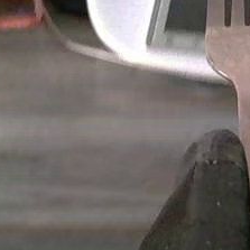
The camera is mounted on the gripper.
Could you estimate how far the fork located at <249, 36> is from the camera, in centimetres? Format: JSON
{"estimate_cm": 11.8}
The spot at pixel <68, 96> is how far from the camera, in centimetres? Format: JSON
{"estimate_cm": 40.9}
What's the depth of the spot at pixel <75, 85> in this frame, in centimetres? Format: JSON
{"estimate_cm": 42.6}
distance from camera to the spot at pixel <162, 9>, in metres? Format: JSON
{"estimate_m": 0.409}
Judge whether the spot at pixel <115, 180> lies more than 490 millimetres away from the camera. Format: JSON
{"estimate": false}
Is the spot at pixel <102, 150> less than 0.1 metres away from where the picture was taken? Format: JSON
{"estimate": false}
